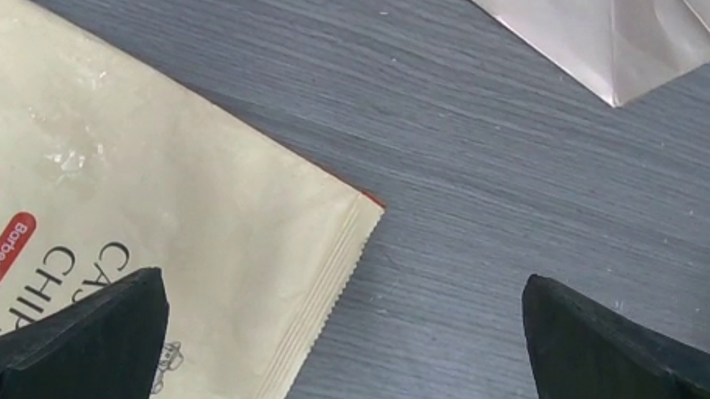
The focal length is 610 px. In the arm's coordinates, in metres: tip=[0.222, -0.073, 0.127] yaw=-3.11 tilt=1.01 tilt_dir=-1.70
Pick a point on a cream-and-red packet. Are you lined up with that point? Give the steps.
Cream-and-red packet: pixel (120, 214)
Spot straight below the gripper: (283, 283)
Error right in the picture ≈ -0.063 m
Error up in the picture ≈ 0.026 m
Picture right, in the arm's axes = (cos(yaw), sin(yaw)) = (cos(-3.11), sin(-3.11)) = (-1.000, -0.032)
Picture up, in the arm's axes = (-sin(yaw), cos(yaw)) = (0.032, -1.000)
Move = error right · picture right + error up · picture up = -0.063 · (-1.000, -0.032) + 0.026 · (0.032, -1.000) = (0.064, -0.024) m
New position = tip + move = (0.222, -0.073) + (0.064, -0.024) = (0.286, -0.097) m
Distance to move = √(0.064² + (-0.024)²) = 0.068 m
Lined up (within 0.02 m)? 0.068 ≥ 0.02, so no
